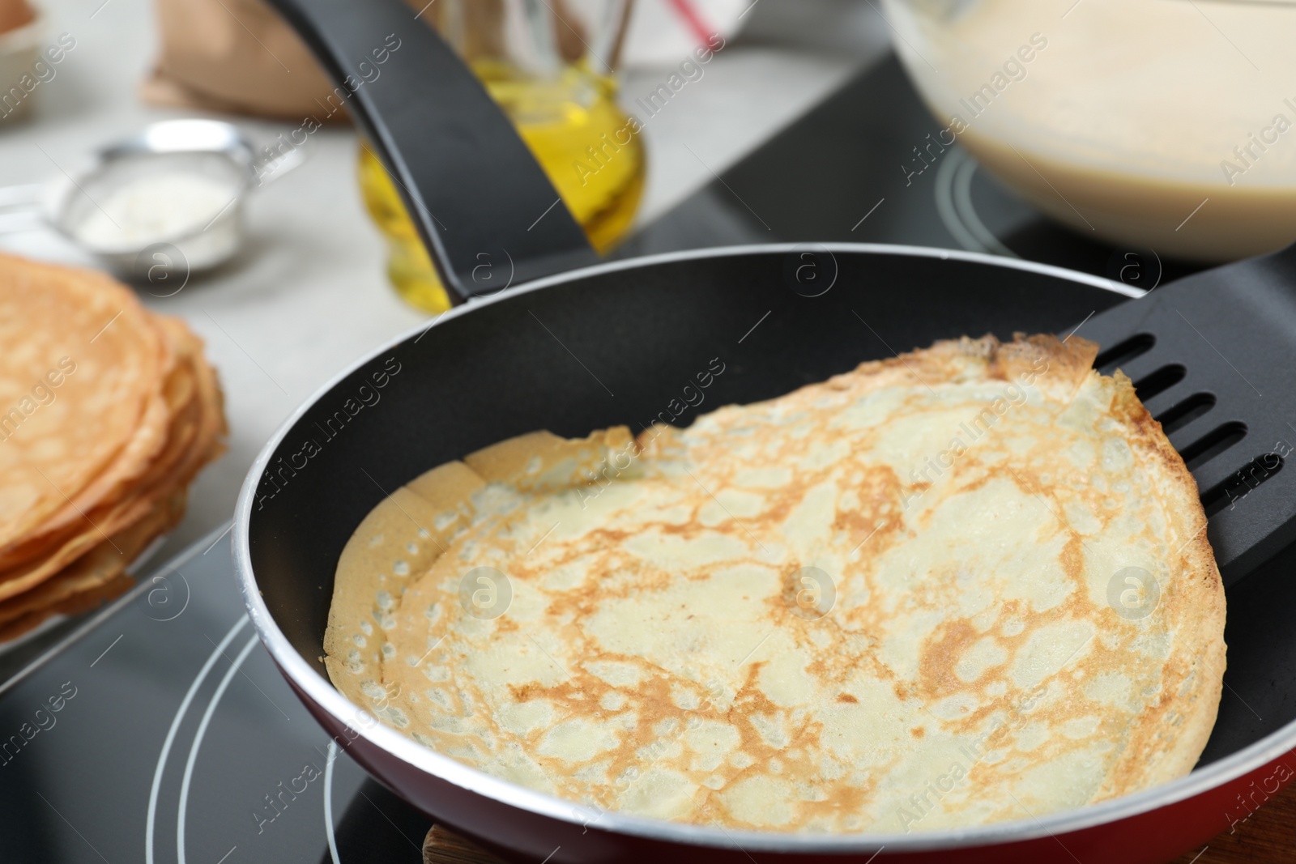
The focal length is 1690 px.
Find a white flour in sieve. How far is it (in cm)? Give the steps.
Location: (155, 210)
Edge pixels: (73, 232), (237, 187)
Size in pixels = sqrt((237 - 73)^2 + (232 - 187)^2) = 170 px
True size ≈ 5.9 cm
Distance = focal length * true size / size in pixels = 1690 * 5.9 / 170 = 58.7 cm
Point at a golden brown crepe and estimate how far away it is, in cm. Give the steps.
Location: (812, 602)
Edge pixels: (332, 628), (1220, 583)
Size in pixels = sqrt((1220 - 332)^2 + (628 - 583)^2) = 889 px
True size ≈ 20.1 cm
Distance = focal length * true size / size in pixels = 1690 * 20.1 / 889 = 38.2 cm
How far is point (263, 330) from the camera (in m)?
0.571
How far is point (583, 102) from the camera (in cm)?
55.5
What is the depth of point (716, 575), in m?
0.395
